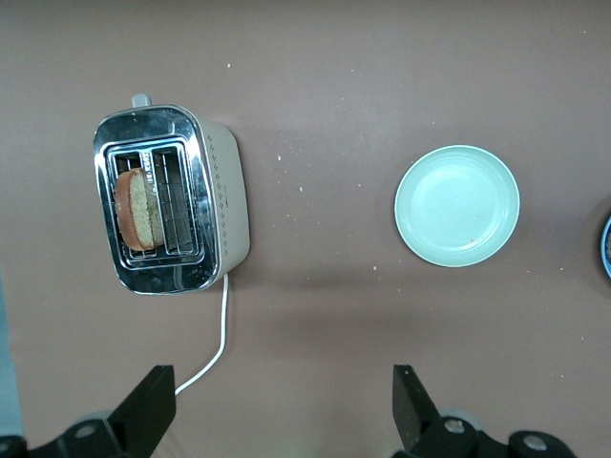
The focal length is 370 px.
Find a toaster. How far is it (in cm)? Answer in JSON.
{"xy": [187, 156], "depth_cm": 46.8}
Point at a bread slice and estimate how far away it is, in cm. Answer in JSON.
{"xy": [136, 205], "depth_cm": 44.6}
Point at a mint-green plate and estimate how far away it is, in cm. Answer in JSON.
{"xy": [456, 202], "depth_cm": 61.1}
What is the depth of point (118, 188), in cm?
44.2
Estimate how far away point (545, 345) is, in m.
0.637
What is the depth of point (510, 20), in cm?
57.3
